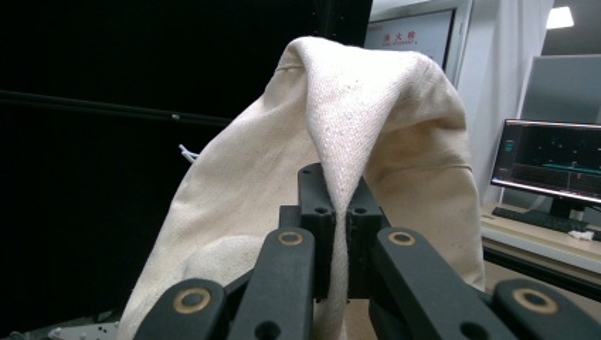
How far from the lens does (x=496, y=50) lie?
140.9 cm

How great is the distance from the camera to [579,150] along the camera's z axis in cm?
142.2

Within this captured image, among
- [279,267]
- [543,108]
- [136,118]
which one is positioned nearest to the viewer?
[279,267]

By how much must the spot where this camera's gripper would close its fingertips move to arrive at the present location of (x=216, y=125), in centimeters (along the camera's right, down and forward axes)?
(-37.8, -20.2, 124.7)

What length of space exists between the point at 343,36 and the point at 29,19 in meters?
1.235

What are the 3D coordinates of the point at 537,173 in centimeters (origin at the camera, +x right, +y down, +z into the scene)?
(118.3, 1.9, 151.9)

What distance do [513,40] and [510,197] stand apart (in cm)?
87.2

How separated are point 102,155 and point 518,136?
1902mm

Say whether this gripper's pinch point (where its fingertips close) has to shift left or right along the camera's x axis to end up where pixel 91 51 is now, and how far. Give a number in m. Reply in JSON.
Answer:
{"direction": "left", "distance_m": 0.696}

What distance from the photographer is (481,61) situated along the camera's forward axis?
1.368 m

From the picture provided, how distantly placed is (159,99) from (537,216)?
1.807 meters

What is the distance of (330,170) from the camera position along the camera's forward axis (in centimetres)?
9.0

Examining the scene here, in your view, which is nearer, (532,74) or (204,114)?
(204,114)

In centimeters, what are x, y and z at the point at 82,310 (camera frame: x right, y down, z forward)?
(-82.8, 54.0, 116.6)

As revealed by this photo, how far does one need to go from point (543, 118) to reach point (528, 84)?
21.8 cm

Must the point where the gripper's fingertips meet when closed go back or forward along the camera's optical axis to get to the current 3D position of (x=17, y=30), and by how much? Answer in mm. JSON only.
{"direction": "forward", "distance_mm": 776}

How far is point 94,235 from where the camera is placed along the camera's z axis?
3.724 ft

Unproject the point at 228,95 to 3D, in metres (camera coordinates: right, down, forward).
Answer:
(-0.315, -0.329, 1.367)

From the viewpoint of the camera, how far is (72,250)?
1099mm

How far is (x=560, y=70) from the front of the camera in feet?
5.535

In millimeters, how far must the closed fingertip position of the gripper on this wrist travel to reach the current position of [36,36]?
1200

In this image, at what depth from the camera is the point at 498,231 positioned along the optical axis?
1.238 metres

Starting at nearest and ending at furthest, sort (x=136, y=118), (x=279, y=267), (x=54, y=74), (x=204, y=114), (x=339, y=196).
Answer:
(x=279, y=267)
(x=339, y=196)
(x=54, y=74)
(x=136, y=118)
(x=204, y=114)

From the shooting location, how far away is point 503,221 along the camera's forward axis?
4.566ft

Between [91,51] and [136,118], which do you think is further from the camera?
[136,118]

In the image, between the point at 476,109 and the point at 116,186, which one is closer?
the point at 116,186

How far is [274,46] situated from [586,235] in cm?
158.7
